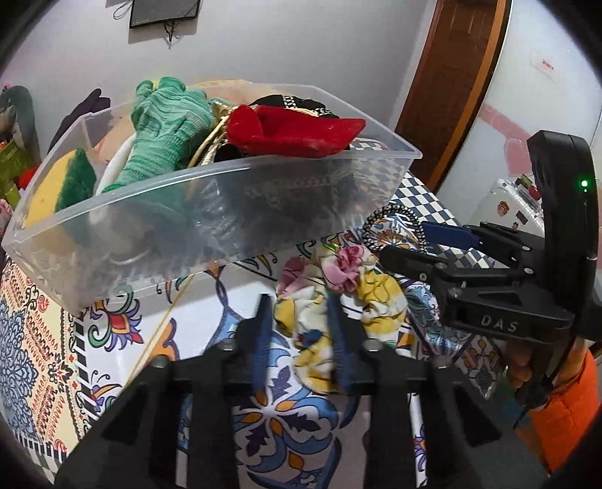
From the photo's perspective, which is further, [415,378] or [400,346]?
[400,346]

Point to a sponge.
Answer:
[63, 184]

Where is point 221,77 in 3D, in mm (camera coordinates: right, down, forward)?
(-512, -1046, 1123)

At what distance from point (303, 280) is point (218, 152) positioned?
0.288 ft

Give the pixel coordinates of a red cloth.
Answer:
(294,131)

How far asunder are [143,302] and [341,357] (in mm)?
117

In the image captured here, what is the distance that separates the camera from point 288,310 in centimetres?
12.4

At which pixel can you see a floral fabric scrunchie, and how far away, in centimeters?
(344, 271), 13.6 centimeters

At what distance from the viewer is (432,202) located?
243mm

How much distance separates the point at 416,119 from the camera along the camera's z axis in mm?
1780

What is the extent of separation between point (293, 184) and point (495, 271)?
12.1cm

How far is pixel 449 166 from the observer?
1116mm

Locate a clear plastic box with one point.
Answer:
[211, 225]

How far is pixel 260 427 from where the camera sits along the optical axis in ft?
0.277

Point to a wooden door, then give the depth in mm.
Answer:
[451,87], 1306 mm

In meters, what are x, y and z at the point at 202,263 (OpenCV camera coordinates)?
(-0.060, 0.012, 0.130)

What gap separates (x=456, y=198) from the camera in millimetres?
1139

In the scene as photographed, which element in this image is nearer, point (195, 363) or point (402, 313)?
point (195, 363)

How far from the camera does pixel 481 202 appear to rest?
68.6 cm

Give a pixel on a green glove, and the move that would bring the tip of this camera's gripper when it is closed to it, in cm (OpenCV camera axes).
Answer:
[165, 120], offset (-8.1, -10.8, -2.4)

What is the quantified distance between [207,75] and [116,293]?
1511 millimetres

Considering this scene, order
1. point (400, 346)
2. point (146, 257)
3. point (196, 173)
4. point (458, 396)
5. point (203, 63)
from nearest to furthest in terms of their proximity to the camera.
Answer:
point (458, 396), point (196, 173), point (146, 257), point (400, 346), point (203, 63)

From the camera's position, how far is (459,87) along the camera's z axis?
1239 millimetres
